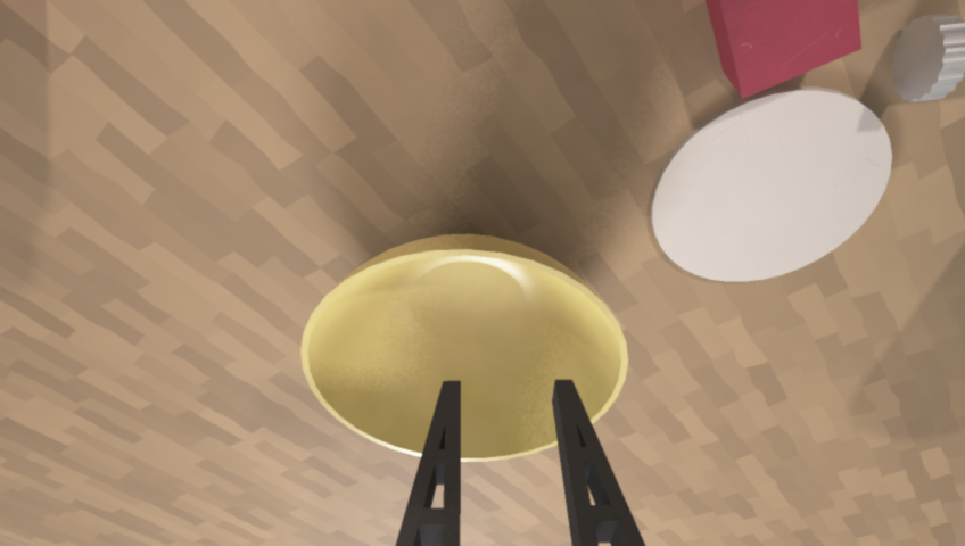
> Which way must you shift to be aligned with the coaster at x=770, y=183: left or right?
right
> Which way must you shift to be aligned with the bowl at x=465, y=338: left or right?
left
> Which way must you shift to be aligned with the surface at x=693, y=320: left or right?
right
> Which way must you shift to be aligned with the surface at x=423, y=388: left or right?
left
